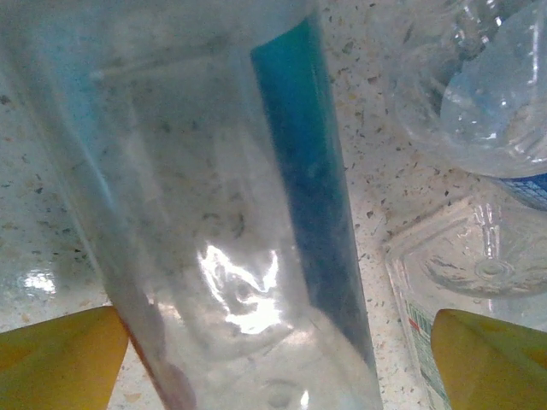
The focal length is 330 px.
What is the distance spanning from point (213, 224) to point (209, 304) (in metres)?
0.029

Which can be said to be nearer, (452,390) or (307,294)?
(452,390)

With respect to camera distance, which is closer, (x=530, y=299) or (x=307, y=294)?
(x=530, y=299)

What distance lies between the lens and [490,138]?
76 mm

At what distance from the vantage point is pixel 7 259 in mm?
96

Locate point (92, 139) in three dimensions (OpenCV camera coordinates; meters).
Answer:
(-0.052, -0.019, 0.094)

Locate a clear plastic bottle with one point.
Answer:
(222, 213)

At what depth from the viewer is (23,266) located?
98mm

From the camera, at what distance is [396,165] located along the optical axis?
4.97 inches

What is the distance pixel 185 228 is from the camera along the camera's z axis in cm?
10.7

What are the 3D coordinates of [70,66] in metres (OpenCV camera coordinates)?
(-0.054, -0.037, 0.088)

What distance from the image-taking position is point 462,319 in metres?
0.080

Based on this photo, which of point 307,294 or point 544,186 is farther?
point 307,294

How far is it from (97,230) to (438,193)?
0.415ft

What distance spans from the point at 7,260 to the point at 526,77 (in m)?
0.138

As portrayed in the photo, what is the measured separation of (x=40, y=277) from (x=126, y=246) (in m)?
0.027

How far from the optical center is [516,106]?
69 mm

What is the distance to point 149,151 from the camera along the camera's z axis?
9.9cm
